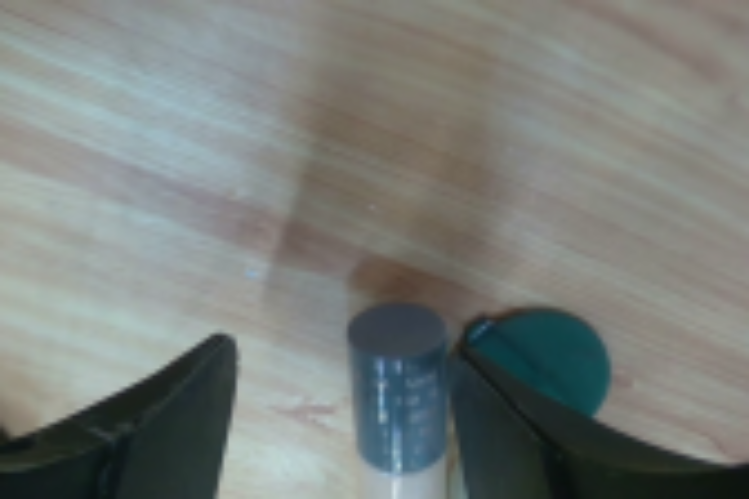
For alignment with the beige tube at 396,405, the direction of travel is right.
